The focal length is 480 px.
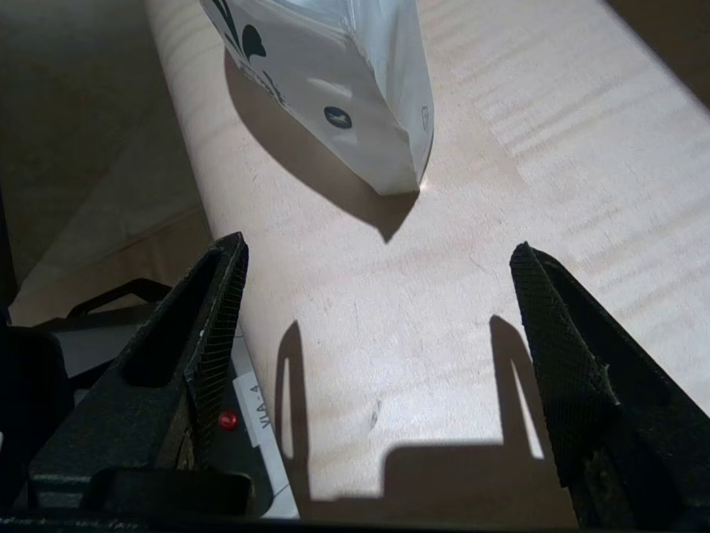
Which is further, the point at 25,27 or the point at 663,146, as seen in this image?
the point at 25,27

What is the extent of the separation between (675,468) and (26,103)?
5.753ft

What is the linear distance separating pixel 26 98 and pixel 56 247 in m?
0.569

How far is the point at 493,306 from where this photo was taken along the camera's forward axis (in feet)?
0.579

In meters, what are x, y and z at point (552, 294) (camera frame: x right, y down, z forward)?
(0.041, 0.006, 0.100)

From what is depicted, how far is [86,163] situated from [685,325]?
140.6 centimetres

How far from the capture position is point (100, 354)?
2.421ft

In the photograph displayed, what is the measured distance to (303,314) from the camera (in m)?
0.185

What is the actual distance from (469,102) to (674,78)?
0.278 ft

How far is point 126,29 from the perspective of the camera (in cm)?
142.6

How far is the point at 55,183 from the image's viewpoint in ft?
4.098

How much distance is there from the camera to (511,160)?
19.8 cm

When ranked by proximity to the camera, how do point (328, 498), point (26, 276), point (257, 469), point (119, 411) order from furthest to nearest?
point (26, 276) > point (257, 469) > point (328, 498) > point (119, 411)

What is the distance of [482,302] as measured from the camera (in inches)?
6.99

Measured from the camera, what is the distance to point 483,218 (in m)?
0.190

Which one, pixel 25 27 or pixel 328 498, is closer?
pixel 328 498

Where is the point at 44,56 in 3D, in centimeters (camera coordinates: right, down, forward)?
(-97.6, -65.9, 145.3)

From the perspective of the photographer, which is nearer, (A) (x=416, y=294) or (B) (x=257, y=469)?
(A) (x=416, y=294)

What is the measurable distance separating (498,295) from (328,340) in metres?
0.066

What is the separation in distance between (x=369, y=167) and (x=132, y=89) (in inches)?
55.30

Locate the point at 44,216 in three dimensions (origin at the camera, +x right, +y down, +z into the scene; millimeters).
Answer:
(-812, -130, 1211)

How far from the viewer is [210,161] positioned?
0.224 meters

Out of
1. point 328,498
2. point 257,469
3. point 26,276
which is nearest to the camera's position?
point 328,498
